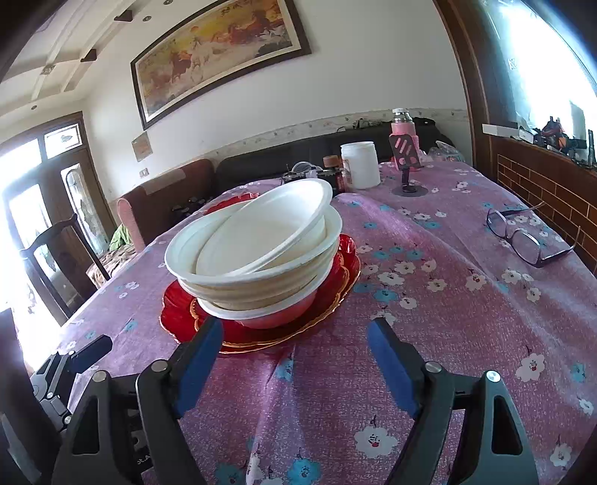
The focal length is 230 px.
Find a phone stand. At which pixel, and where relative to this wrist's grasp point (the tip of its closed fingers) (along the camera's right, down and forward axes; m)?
(407, 179), offset (0.250, -0.212, 0.318)

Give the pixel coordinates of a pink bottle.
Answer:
(403, 127)

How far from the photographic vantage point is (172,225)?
1.483 metres

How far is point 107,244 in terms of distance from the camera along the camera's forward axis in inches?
99.91

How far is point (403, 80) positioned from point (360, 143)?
57.69 inches

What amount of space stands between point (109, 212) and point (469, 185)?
3.887 m

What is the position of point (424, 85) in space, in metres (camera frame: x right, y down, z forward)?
(1.004, -1.326, 1.179)

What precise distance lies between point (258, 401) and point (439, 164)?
2.491ft

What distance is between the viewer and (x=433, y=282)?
0.671 feet

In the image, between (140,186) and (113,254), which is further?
(113,254)

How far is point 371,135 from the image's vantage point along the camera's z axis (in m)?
1.352

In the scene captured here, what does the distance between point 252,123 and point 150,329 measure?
1.919 meters

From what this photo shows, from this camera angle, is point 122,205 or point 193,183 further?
point 193,183

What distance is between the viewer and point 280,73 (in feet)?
4.610

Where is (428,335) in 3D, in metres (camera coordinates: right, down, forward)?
(0.109, 0.064, 0.157)

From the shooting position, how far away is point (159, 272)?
0.386 m

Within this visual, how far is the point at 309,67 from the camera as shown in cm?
133.7

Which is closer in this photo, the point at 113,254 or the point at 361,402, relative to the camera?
the point at 361,402

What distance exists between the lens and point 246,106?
63.73 inches

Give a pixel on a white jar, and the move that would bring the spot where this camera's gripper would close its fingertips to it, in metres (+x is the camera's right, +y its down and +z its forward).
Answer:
(360, 164), offset (0.150, -0.251, 0.353)
